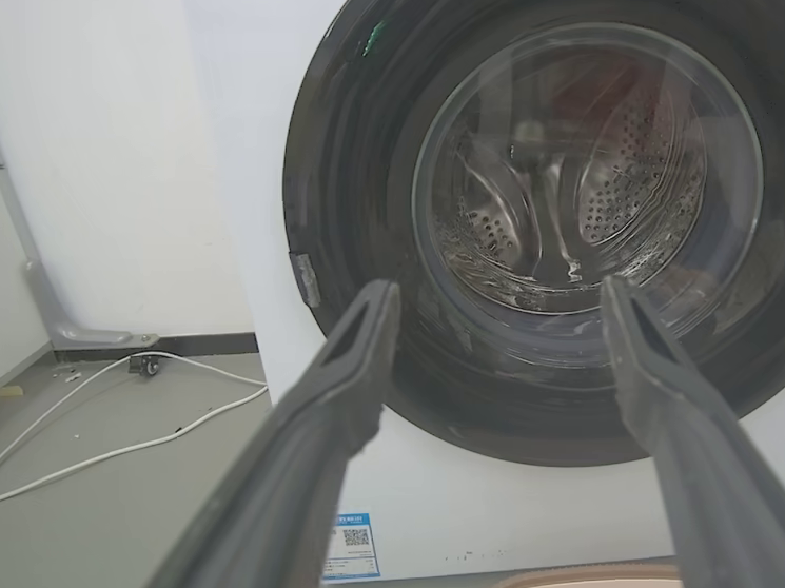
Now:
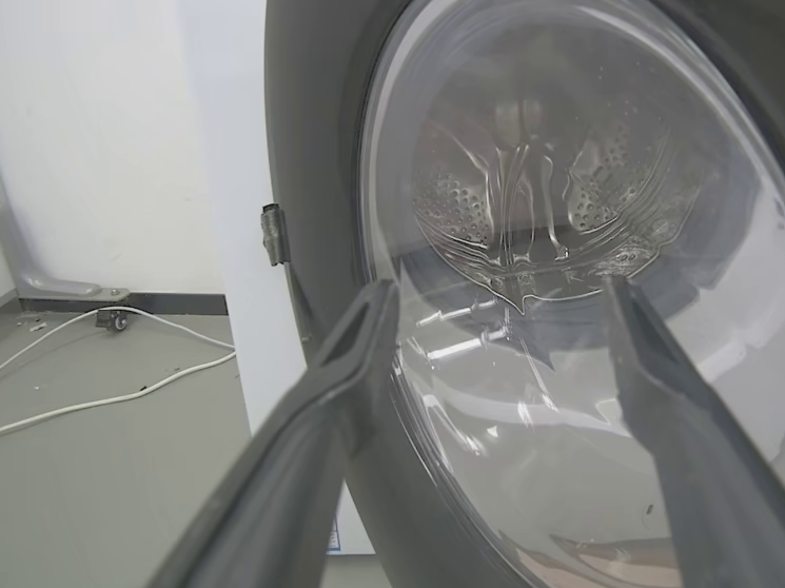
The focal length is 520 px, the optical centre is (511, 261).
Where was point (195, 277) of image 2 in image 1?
[223, 318]
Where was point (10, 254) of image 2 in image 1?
[43, 308]
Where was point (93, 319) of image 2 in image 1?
[126, 366]
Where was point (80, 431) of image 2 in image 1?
[120, 475]
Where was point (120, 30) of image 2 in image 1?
[137, 86]
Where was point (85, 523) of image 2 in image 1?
[131, 565]
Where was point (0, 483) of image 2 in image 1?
[47, 531]
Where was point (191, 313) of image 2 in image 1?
[220, 353]
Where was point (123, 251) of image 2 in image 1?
[151, 297]
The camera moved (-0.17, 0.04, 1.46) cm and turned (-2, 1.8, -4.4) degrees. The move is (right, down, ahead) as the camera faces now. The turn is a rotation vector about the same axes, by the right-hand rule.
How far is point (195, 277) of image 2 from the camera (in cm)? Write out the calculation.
Same point in image 1: (223, 318)
Lens distortion: small
With the camera's turn undone = (223, 318) rotated by (2, -1.8, 4.4) degrees = (199, 277)
Disparity in x = 199 - 195 = 4 px, too small to triangulate
Estimated depth ≈ 107.3 cm
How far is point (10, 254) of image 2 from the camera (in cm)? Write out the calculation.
Same point in image 1: (43, 308)
Lens distortion: too large to triangulate
Estimated depth ≈ 98.9 cm
